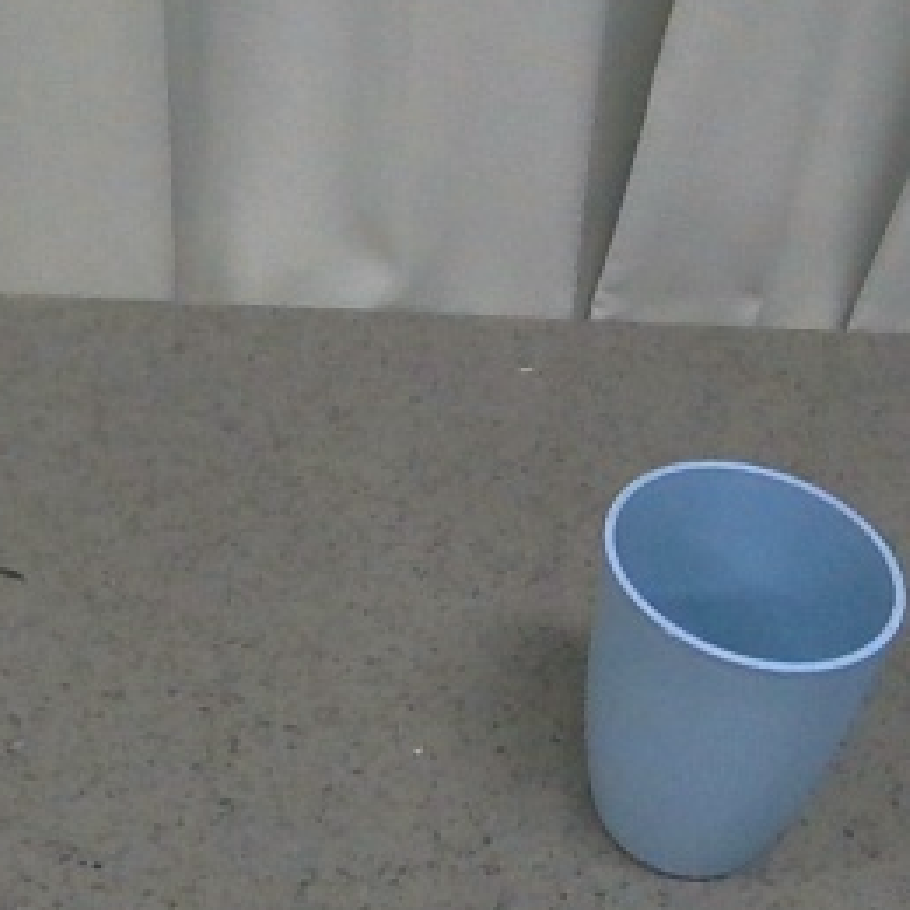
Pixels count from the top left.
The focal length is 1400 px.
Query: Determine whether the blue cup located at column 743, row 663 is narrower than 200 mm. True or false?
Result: True
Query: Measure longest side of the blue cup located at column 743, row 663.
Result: 117 mm
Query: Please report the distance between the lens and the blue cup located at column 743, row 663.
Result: 338 mm
